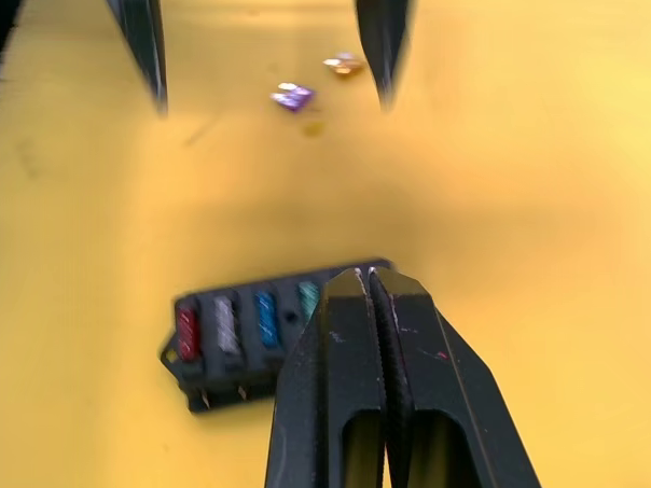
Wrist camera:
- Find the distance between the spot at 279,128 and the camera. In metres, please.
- Close to 0.23 m.
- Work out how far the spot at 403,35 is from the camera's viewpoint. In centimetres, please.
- Roughly 14 cm from the viewpoint.
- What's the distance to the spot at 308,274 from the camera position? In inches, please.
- Around 7 in.
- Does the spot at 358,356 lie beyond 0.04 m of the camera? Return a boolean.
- True
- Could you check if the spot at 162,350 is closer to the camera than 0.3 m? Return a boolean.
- True
